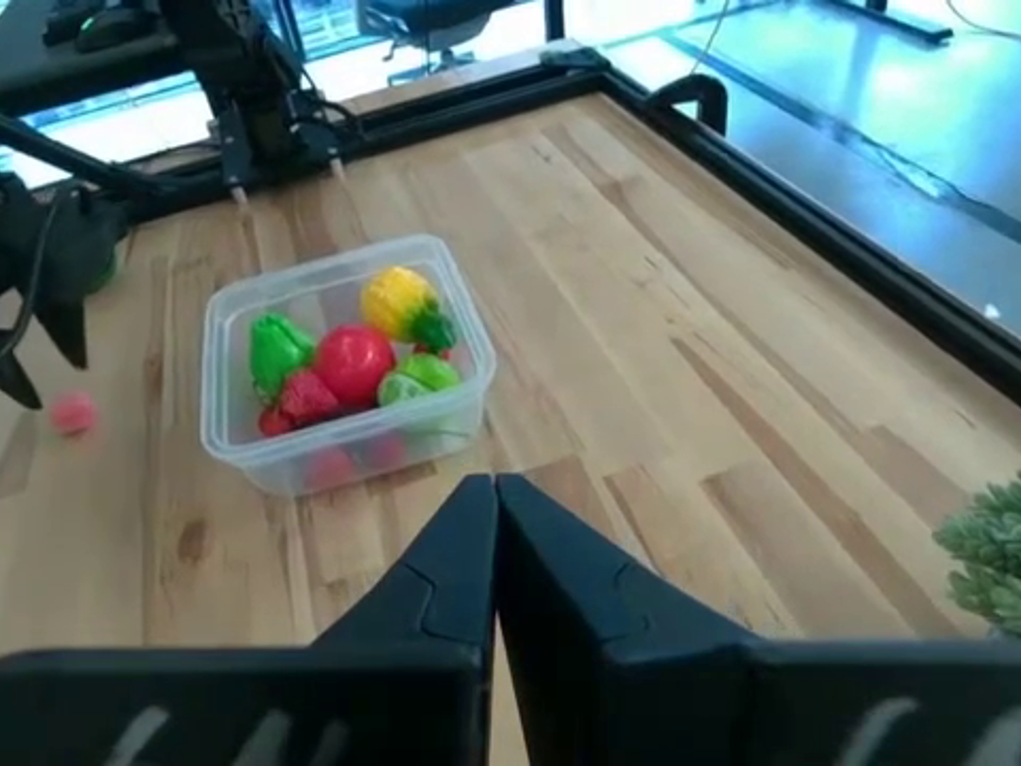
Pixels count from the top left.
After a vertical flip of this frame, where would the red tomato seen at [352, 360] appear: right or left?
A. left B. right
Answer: A. left
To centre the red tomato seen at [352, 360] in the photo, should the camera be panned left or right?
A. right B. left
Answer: B. left
